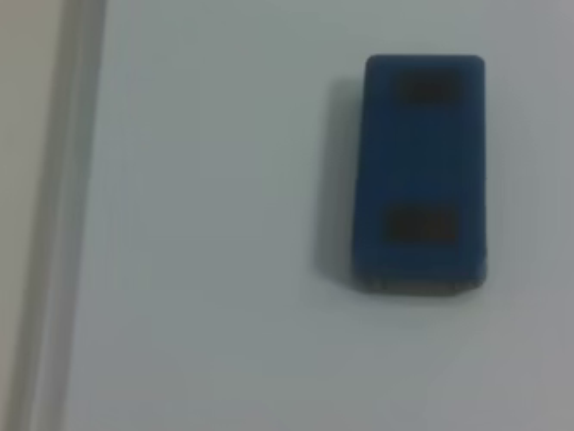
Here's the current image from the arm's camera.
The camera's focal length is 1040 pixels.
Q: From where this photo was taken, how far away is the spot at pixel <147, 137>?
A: 486 mm
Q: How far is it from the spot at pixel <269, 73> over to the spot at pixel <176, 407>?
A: 168 mm
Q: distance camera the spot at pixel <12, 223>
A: 473 mm
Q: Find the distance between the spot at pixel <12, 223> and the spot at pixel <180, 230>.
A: 78 mm
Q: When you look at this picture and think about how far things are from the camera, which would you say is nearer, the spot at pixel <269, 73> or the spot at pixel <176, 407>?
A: the spot at pixel <176, 407>
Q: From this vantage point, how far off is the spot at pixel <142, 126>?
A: 489 mm
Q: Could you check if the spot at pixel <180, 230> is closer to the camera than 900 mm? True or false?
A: true
